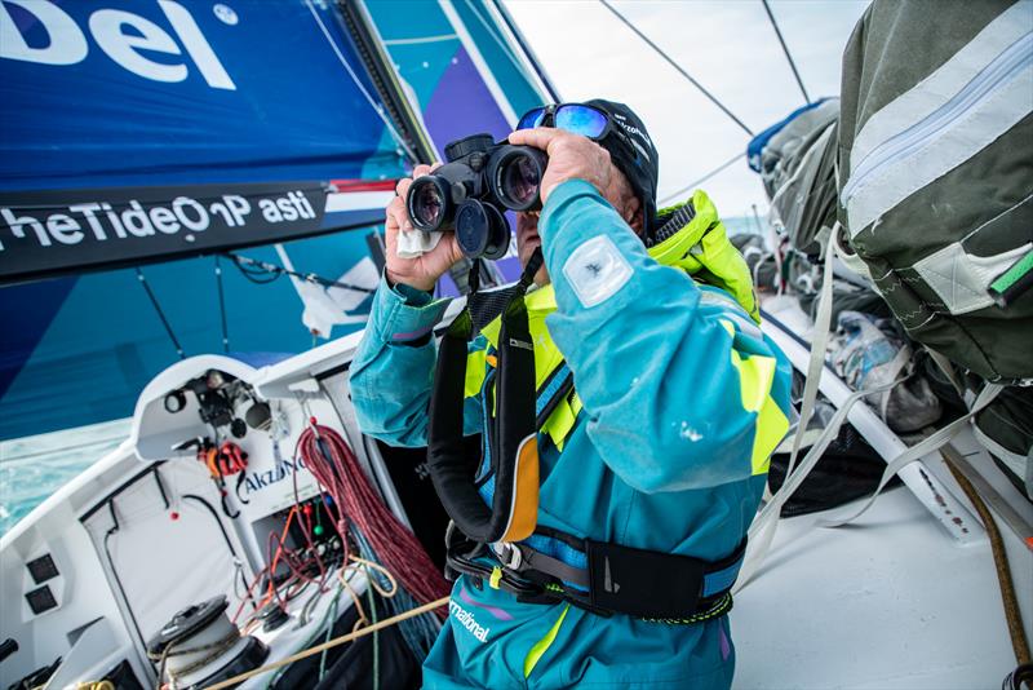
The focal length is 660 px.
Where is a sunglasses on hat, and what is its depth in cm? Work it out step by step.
Pixel: (571, 120)
Opposite edges: (523, 115), (624, 133)
Size in the image = √((624 - 523)² + (133 - 115)²) = 103 px
Real size ≈ 14.4 cm
Distance from the camera = focal length × real size / size in the image = 660 × 14.4 / 103 = 92.3 cm
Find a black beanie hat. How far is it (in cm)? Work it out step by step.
Pixel: (633, 155)
Opposite edges: (612, 101), (652, 230)
Size in the image = √((652 - 612)² + (230 - 101)²) = 135 px
Real size ≈ 19.2 cm
Distance from the camera = focal length × real size / size in the image = 660 × 19.2 / 135 = 93.9 cm
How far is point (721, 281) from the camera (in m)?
0.90
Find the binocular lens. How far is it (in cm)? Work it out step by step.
Pixel: (518, 177)
Opposite edges: (518, 146), (518, 209)
Size in the image = 209 - 146 = 63 px
Real size ≈ 8.3 cm
Distance from the camera = focal length × real size / size in the image = 660 × 8.3 / 63 = 87.0 cm
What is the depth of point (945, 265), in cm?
88.9
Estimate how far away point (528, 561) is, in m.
0.92
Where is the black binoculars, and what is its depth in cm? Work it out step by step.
Pixel: (478, 193)
Opposite edges: (416, 226), (545, 155)
Size in the image = √((545 - 416)² + (226 - 155)²) = 147 px
Real size ≈ 19.8 cm
Distance from the camera = focal length × real size / size in the image = 660 × 19.8 / 147 = 88.9 cm
